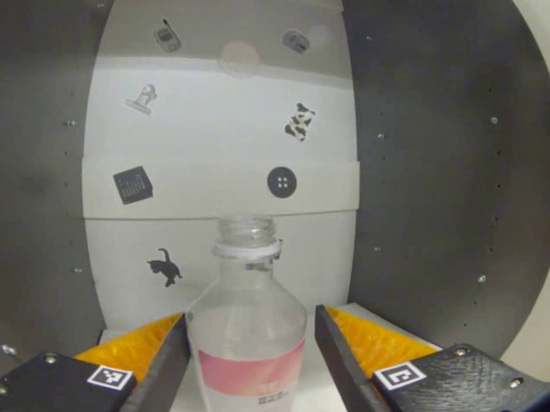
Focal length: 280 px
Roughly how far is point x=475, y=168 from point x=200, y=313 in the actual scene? 26.5 centimeters
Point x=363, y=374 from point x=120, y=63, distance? 39.6 centimeters
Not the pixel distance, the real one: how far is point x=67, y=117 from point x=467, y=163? 39.9 centimeters
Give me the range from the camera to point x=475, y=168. 21.5 centimeters
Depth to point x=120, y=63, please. 25.9 centimeters
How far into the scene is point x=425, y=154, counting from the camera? 27.5 centimeters
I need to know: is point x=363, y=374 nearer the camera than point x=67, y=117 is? yes
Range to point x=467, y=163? 22.3 centimeters
